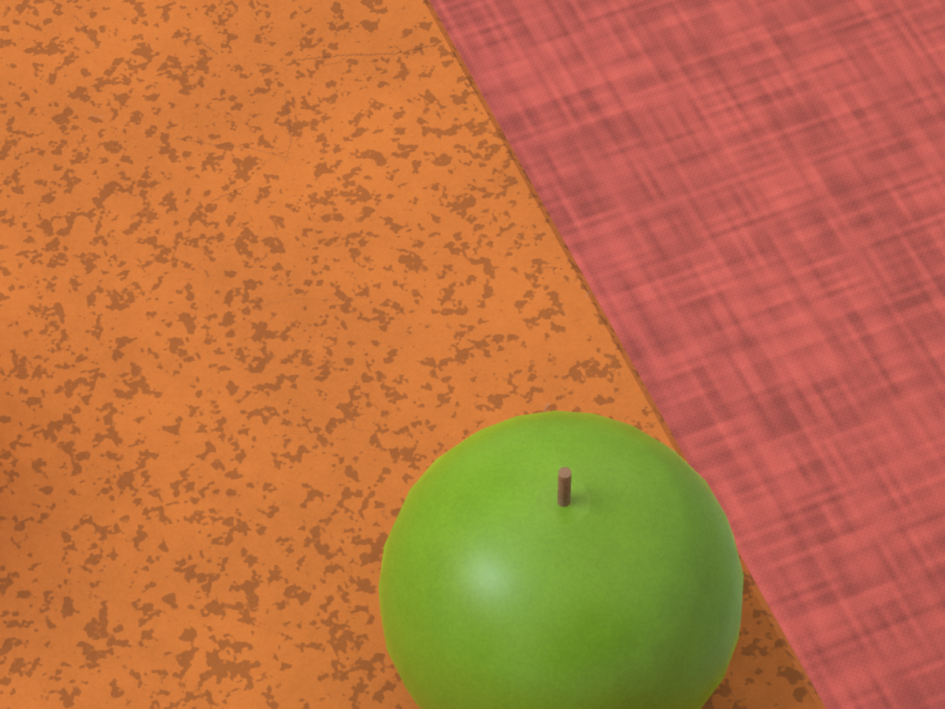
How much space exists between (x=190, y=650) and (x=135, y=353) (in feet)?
0.26

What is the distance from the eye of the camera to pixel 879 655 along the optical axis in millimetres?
1385

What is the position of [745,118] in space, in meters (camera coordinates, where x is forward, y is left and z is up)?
(1.560, -0.134, 0.116)

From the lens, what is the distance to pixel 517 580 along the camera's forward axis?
60.5 centimetres

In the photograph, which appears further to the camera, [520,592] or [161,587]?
[161,587]

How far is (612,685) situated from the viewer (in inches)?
23.89

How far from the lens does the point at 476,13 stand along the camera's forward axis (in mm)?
1601

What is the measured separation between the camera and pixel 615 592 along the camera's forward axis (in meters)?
0.60

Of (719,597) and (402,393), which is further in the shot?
(402,393)

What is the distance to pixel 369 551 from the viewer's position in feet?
2.24

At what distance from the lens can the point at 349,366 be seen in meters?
0.71

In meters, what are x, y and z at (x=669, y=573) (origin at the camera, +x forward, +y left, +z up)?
(0.609, -0.038, -0.042)

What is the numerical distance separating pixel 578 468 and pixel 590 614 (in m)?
0.03

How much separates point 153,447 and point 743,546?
74.5cm

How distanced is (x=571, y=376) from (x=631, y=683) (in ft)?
0.39

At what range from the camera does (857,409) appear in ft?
4.79

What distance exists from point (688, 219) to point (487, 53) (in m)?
0.14

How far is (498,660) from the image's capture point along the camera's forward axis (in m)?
0.61

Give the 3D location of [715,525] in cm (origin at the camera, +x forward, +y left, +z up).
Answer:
(62.4, -4.8, -3.3)

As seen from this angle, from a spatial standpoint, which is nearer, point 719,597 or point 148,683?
point 719,597
